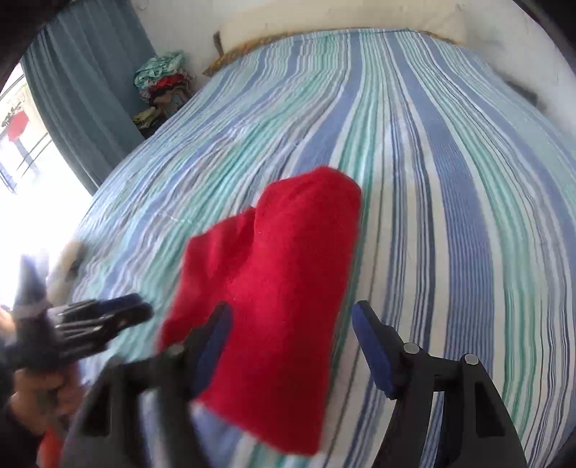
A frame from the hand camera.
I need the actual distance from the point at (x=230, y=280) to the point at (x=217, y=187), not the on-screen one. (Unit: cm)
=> 19.9 cm
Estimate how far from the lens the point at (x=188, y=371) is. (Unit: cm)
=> 6.2 cm
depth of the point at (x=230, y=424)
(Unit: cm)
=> 13.6 cm
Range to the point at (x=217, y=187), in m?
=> 0.335 m
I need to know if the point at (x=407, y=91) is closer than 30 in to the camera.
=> yes
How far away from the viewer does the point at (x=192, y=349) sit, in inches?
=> 2.8 in
